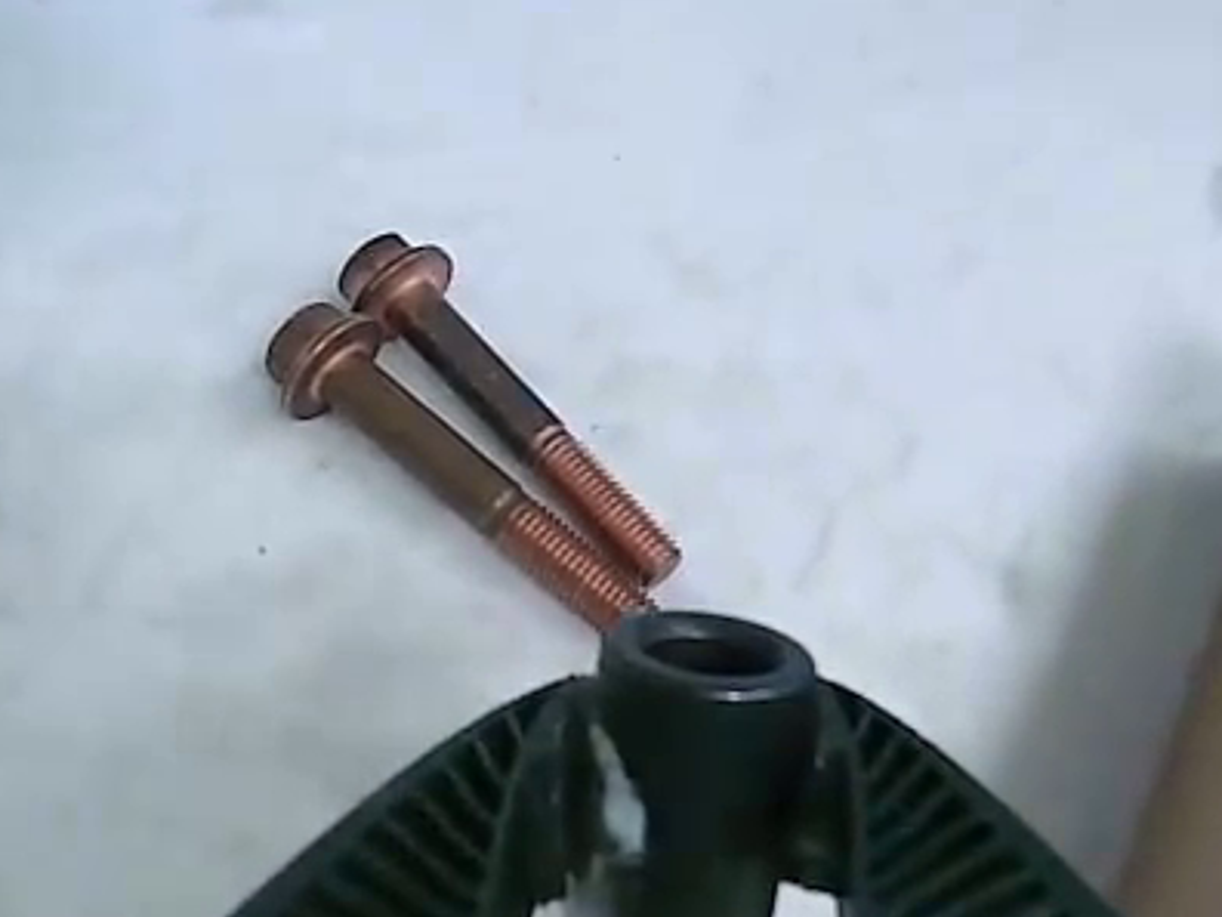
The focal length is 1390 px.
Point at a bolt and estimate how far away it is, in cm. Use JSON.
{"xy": [393, 282], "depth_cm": 23.0}
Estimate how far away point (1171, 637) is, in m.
0.244
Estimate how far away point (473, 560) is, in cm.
21.9
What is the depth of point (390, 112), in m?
0.277
